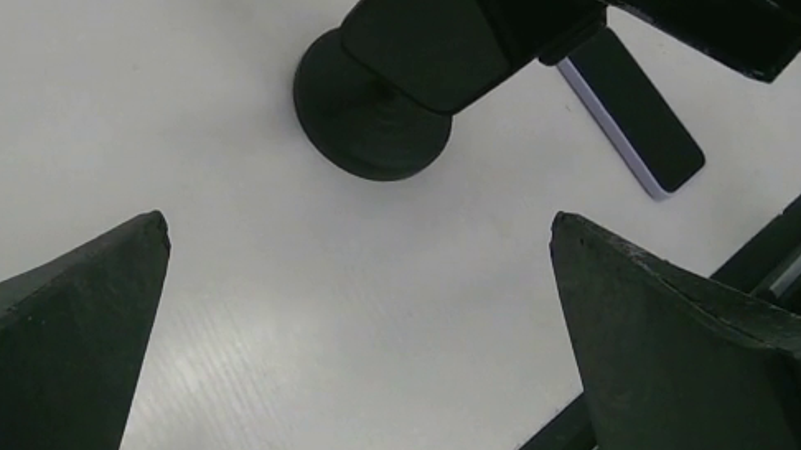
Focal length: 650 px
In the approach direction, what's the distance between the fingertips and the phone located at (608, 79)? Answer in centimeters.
30.3cm
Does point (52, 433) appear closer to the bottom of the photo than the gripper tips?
Yes
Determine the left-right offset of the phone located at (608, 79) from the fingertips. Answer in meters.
Right by 0.203m
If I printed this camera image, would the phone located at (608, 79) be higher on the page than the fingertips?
Yes
